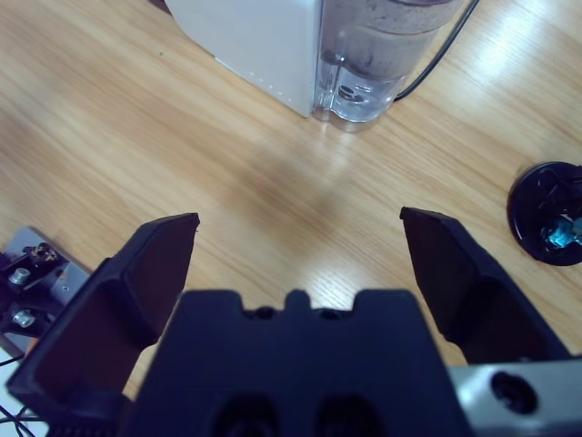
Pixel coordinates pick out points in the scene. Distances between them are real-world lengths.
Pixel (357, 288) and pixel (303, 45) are 22.2 cm apart.
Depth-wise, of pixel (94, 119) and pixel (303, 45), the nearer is pixel (303, 45).
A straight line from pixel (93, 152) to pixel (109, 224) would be 8.3 cm long.
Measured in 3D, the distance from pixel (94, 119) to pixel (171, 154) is 9.9 cm.
